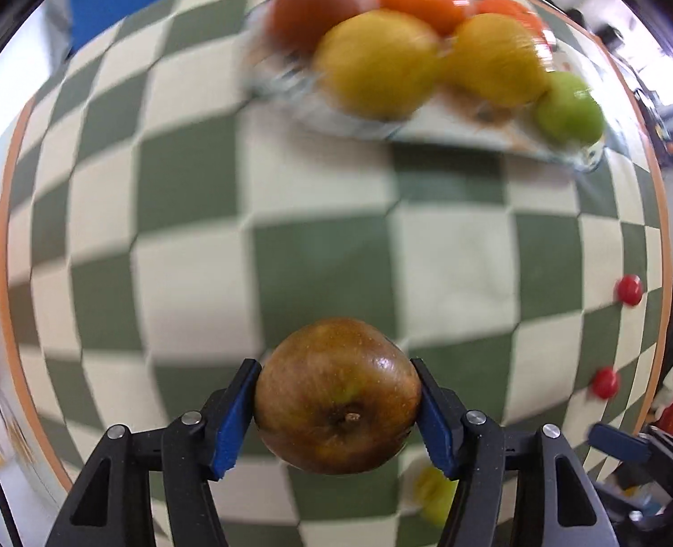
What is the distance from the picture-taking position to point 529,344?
151 millimetres

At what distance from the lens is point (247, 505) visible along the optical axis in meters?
0.148

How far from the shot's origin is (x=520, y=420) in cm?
15.3

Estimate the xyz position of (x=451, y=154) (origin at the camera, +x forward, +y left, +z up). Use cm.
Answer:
(14.6, -6.9, 7.3)

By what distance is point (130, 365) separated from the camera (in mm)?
143

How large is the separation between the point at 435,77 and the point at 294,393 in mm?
137

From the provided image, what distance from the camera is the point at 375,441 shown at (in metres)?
0.080

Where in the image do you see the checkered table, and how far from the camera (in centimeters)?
(185, 281), 14.3 centimeters

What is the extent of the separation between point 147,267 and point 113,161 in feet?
0.295

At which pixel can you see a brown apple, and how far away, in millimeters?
[337, 397], 80 millimeters

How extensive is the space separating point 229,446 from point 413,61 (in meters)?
0.159

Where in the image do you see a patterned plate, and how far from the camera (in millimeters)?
(442,134), 120 millimeters

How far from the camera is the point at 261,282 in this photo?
0.145 meters

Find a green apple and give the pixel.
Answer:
(570, 108)

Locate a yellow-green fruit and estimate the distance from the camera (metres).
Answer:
(435, 488), 0.118 metres

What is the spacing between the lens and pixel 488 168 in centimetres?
14.7

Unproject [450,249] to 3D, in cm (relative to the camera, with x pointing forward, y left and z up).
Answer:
(14.7, -6.5, 1.4)

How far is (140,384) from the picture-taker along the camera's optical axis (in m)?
0.143

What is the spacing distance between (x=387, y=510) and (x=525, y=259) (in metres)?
0.210
